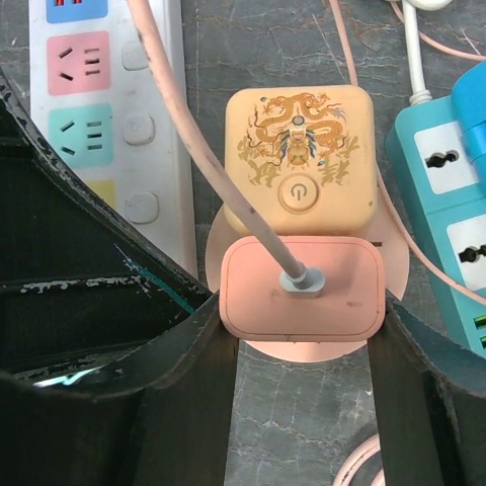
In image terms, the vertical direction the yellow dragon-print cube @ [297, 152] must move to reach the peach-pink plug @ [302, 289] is down.
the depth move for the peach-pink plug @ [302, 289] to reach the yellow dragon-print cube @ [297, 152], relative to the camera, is farther
